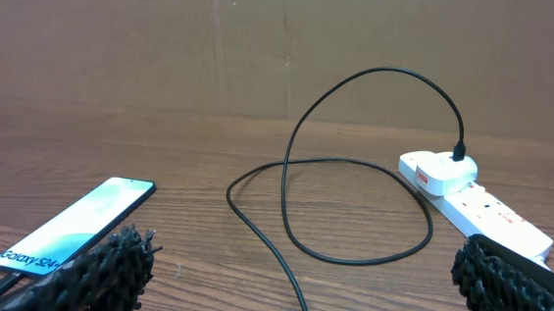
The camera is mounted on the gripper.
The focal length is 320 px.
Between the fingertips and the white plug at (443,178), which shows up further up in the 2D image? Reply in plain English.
In the 2D image, the white plug at (443,178) appears further up.
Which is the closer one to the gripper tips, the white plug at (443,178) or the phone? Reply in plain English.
The white plug, it's closer.
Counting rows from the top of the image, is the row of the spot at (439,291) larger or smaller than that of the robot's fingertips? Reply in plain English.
The row number is larger for the spot at (439,291).
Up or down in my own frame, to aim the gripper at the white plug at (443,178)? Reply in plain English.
Move the gripper down.
